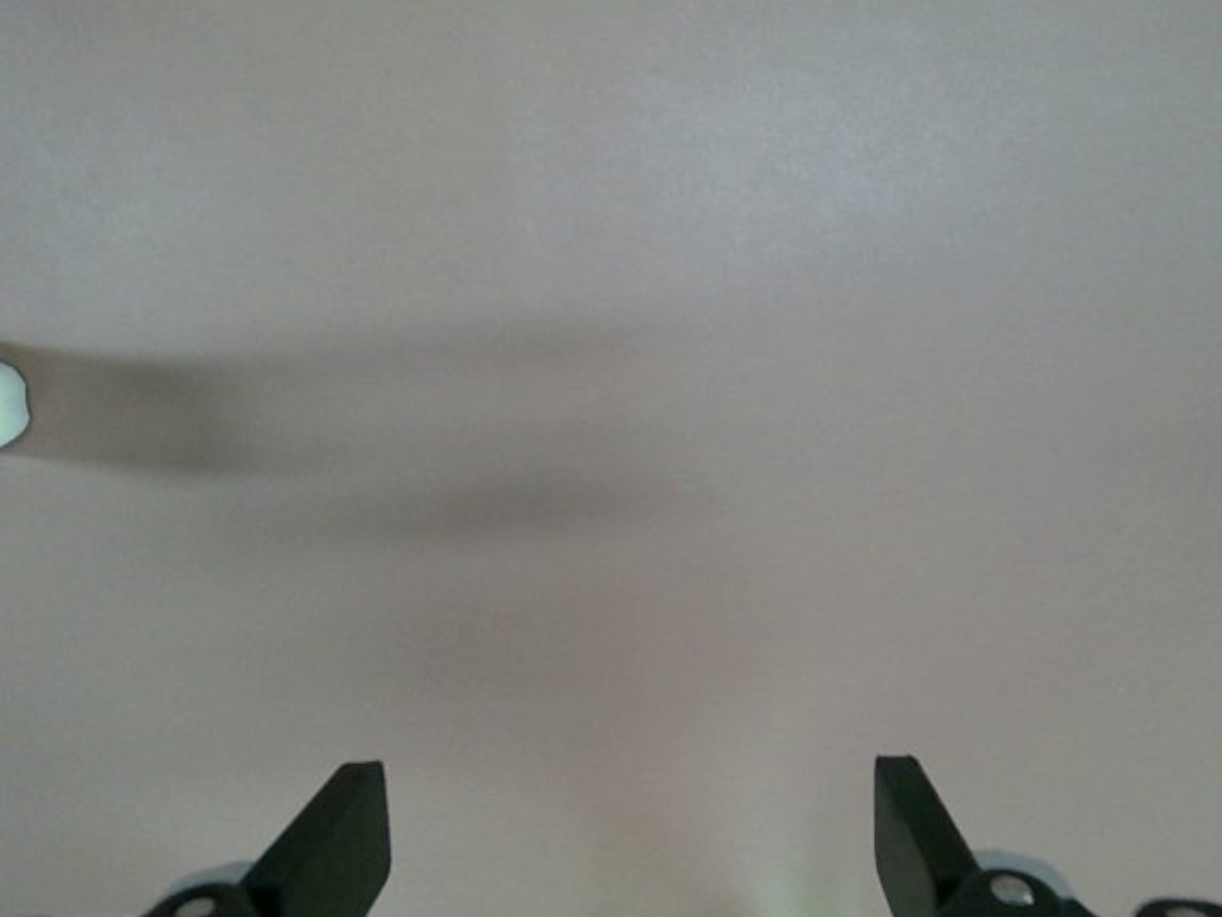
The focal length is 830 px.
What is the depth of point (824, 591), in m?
0.60
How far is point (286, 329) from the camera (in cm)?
53.6
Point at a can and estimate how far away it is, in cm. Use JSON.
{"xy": [9, 401], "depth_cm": 53.0}
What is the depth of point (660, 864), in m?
0.67
